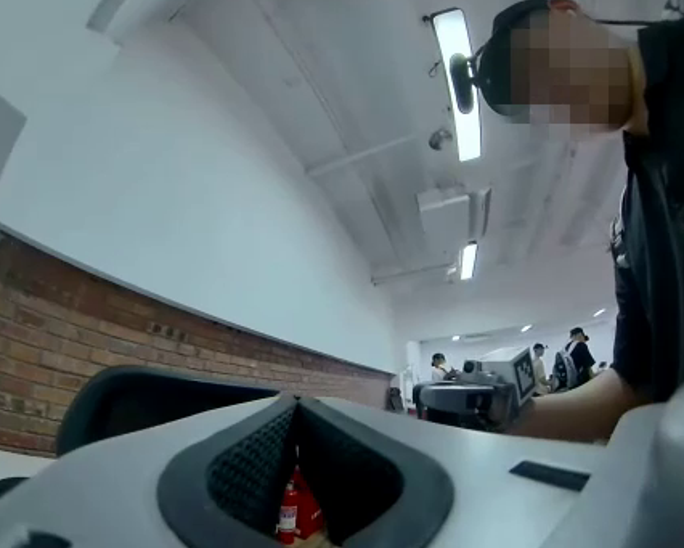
Distance between the point at (492, 327) and the point at (132, 108) please
(Unit: metres)
Answer: 5.69 meters
From where the camera stands, is the point at (458, 118) or the point at (492, 327) closer?
Answer: the point at (458, 118)
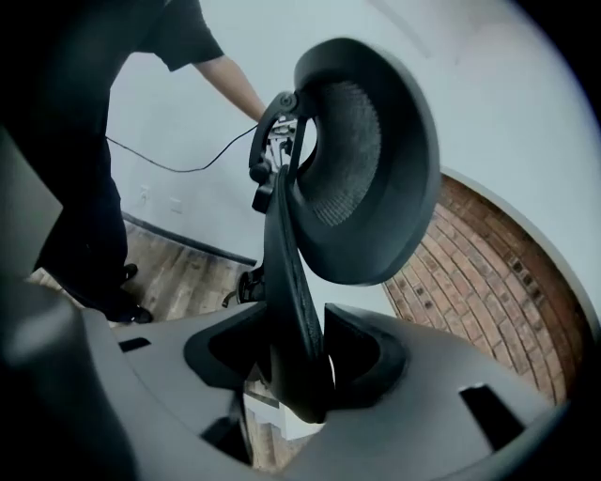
Distance between the point at (241, 222) and the point at (254, 239) please
(Unit: metres)
Answer: 0.17 meters
From where the camera stands, is the point at (228, 245) or the point at (223, 193) closer?
Answer: the point at (223, 193)
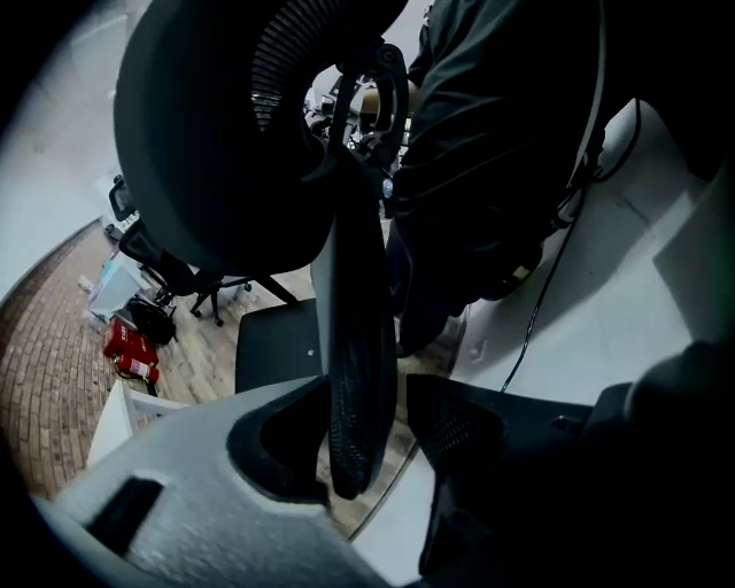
Distance between the point at (211, 326) and the point at (233, 357) please
(Unit: metres)
Answer: 0.42 meters
From where the camera stands, is the point at (487, 371) or the point at (420, 366) closer?
Answer: the point at (487, 371)
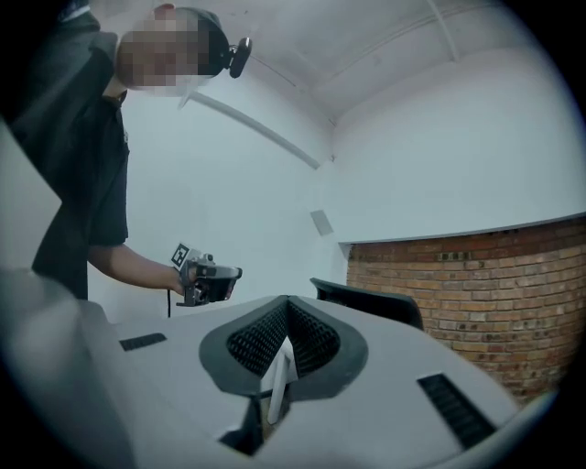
Distance between the point at (337, 115) and the point at (333, 261) please
(Unit: metres)
Answer: 1.87 meters
From where the camera stands, is the point at (360, 118) or the point at (235, 286) closer?
Answer: the point at (235, 286)
